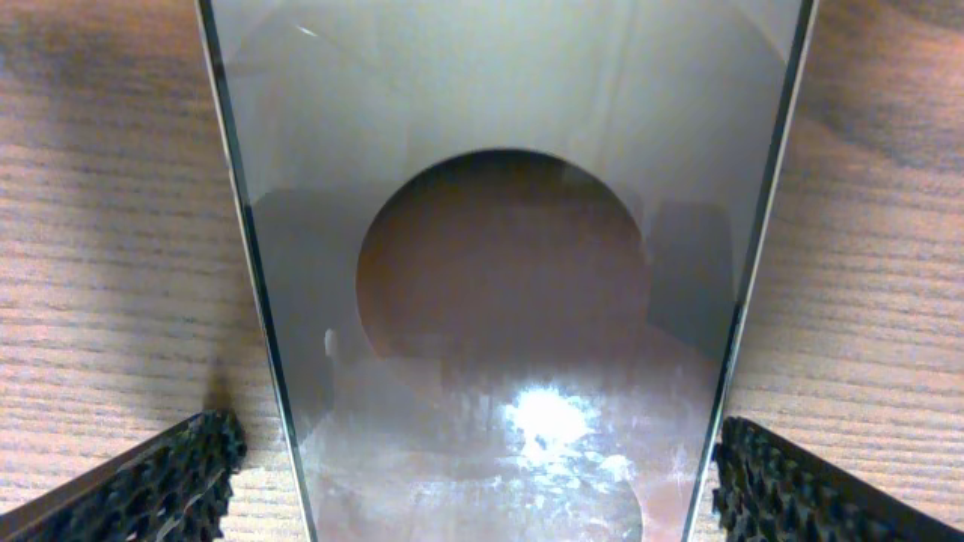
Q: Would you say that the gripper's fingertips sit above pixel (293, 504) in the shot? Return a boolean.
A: true
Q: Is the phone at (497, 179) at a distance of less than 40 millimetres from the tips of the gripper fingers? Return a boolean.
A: false
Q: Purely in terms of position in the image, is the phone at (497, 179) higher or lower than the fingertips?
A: higher
